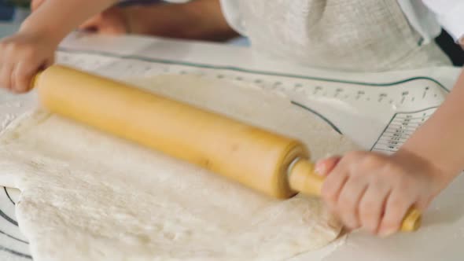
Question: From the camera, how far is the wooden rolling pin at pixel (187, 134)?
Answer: 65.0 cm

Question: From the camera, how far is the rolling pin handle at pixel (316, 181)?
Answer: 57.3 cm

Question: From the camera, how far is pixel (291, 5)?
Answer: 78.9 cm

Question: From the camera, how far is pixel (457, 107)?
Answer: 58.5 cm

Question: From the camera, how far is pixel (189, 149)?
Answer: 64.8 cm

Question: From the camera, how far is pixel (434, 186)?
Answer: 56.0 cm

